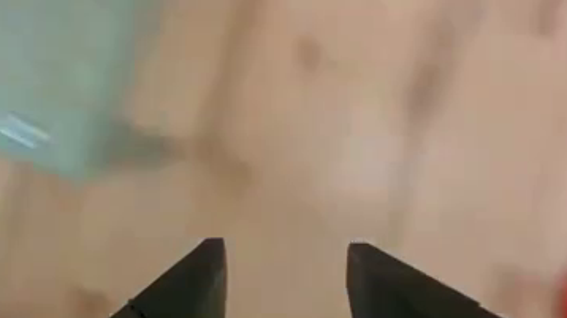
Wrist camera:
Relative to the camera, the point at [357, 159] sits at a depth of 0.290m.
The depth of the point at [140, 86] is 0.288m.
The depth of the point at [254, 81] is 0.290m.
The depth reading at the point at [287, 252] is 0.286m.
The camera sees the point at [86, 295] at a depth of 0.280m.
